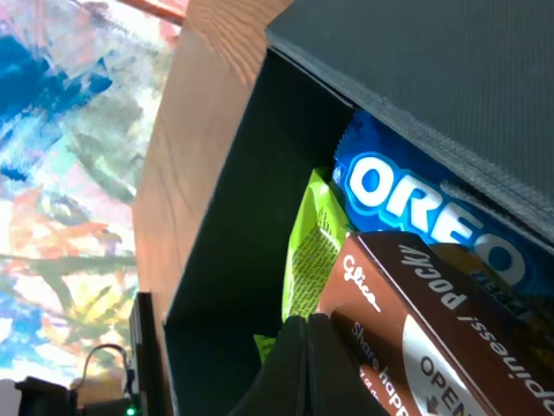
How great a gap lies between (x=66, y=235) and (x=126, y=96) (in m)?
0.500

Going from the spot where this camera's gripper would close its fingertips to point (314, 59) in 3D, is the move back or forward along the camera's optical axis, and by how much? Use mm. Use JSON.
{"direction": "forward", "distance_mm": 28}

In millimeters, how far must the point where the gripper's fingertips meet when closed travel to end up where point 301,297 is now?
90

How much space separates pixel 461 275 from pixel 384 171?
0.209ft

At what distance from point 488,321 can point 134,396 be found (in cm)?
51.1

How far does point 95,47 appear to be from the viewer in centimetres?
97.3

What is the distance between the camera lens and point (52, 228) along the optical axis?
1208mm

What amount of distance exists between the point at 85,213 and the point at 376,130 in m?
1.230

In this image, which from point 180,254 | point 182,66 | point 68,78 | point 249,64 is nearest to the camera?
point 249,64

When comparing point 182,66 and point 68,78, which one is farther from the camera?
point 68,78

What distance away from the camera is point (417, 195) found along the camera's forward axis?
0.130 m

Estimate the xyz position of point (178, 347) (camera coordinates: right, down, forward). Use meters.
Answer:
(-0.058, 0.082, 0.226)

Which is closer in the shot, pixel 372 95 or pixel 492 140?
pixel 492 140

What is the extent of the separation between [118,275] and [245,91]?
1.181m

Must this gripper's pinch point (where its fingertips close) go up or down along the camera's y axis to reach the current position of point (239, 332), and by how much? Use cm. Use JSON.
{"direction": "down", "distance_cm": 4.7}

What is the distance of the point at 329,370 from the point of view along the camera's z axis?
6.7 centimetres

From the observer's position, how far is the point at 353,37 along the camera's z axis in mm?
113

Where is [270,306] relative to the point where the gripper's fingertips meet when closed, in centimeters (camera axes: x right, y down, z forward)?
(-1.1, 3.3, 16.3)

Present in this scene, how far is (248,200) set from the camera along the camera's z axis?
0.204 metres

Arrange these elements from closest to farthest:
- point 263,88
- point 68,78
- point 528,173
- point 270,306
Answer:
point 528,173
point 263,88
point 270,306
point 68,78

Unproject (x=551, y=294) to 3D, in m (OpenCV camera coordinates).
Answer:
(0.068, 0.021, 0.087)

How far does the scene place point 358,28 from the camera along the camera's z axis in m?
0.115

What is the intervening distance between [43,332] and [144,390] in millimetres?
1172

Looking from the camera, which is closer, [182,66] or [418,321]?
[418,321]

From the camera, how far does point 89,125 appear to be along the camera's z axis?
3.516ft

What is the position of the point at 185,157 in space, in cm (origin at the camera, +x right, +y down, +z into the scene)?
(-13.7, -7.6, 57.7)

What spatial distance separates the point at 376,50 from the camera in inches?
4.03
